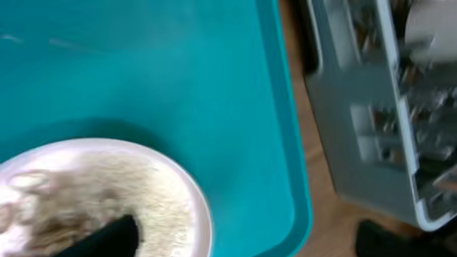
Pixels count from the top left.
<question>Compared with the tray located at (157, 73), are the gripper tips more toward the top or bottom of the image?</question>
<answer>bottom</answer>
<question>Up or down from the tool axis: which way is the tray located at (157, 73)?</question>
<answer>up</answer>
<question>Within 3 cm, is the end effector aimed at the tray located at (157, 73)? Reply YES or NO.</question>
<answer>NO</answer>
